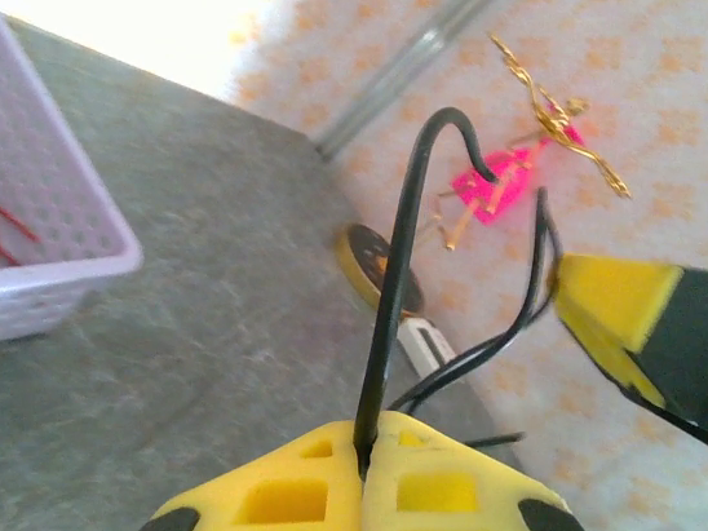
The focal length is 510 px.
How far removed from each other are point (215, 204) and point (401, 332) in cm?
26.5

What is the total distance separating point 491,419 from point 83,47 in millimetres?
653

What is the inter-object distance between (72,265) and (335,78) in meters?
0.615

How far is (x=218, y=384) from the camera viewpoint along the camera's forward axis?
1.226ft

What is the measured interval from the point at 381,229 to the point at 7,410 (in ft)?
2.091

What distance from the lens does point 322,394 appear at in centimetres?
45.2

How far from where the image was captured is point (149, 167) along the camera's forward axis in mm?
476

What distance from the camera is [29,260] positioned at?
0.308 meters

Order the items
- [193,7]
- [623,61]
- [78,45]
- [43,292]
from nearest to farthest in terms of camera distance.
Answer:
[43,292], [78,45], [193,7], [623,61]

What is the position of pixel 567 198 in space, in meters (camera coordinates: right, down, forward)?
(0.295, -0.093, 0.690)

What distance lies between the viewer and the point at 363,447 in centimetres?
7.9

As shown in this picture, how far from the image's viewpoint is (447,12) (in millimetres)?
757

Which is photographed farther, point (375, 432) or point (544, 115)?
point (544, 115)

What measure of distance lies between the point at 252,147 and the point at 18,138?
0.375 meters

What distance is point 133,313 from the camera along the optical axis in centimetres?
35.7

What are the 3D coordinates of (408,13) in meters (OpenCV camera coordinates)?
(0.081, -0.371, 0.737)

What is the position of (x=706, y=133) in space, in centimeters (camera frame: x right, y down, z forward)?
(43.4, -16.2, 60.8)

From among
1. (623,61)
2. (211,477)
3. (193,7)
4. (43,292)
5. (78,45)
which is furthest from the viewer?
(623,61)

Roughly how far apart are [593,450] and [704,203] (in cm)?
34.5

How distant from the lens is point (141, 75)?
0.572 metres

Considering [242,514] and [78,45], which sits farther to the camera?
[78,45]

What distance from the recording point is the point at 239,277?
1.547 feet

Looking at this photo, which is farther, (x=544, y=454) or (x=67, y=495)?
(x=544, y=454)
